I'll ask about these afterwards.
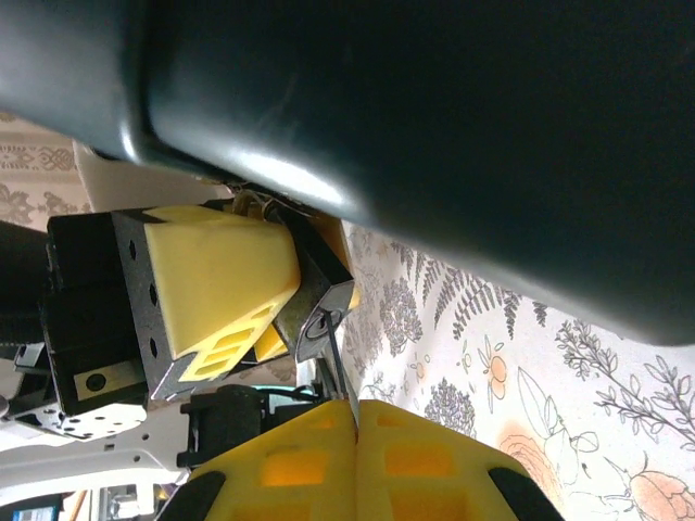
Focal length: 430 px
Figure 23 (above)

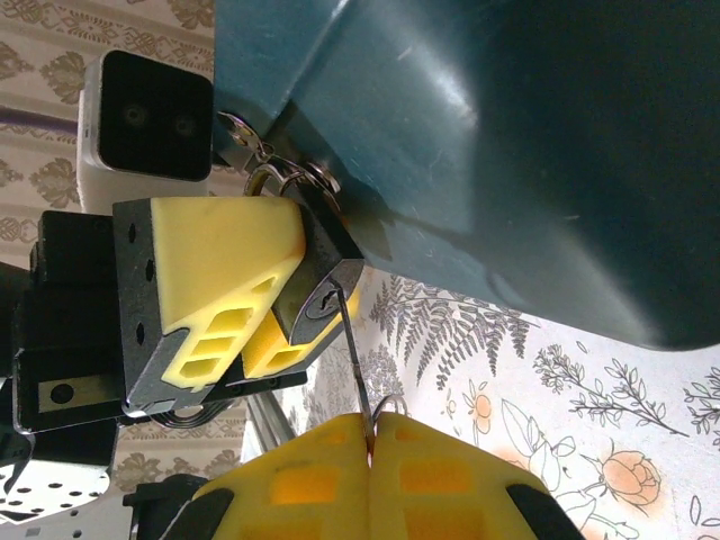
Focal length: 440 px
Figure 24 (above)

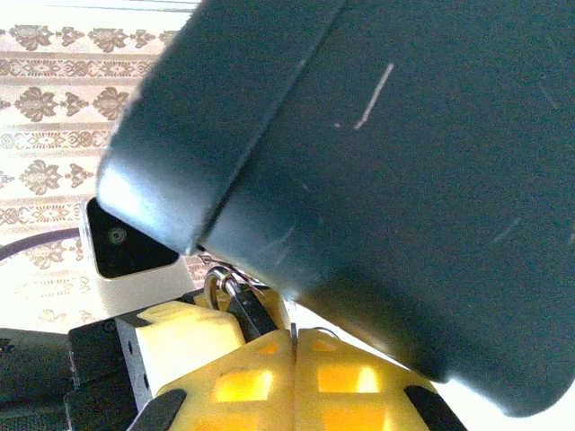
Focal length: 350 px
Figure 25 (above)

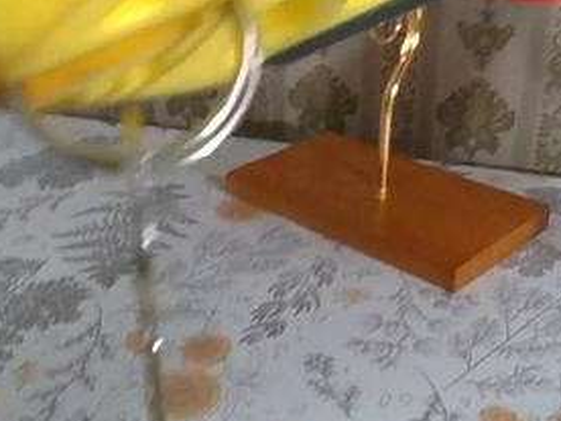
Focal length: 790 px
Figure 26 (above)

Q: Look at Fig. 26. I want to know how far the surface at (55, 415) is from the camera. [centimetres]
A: 39.8 cm
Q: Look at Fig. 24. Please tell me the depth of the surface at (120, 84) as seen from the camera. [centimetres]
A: 15.2 cm
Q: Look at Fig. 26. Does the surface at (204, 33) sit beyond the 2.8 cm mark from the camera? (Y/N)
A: Y
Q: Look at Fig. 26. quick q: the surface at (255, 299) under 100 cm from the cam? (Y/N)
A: Y
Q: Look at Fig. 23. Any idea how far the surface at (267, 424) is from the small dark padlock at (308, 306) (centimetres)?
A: 35.7 cm
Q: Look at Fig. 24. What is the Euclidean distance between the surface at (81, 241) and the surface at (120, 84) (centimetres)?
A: 5.7 cm
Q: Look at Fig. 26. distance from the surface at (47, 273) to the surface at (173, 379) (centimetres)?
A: 14.9 cm
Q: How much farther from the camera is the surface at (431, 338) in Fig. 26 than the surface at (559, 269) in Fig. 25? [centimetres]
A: 39.5 cm
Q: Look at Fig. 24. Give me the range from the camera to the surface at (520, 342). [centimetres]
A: 18.9 cm
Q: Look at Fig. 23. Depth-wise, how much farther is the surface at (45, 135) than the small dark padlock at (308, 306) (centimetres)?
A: 47.6 cm
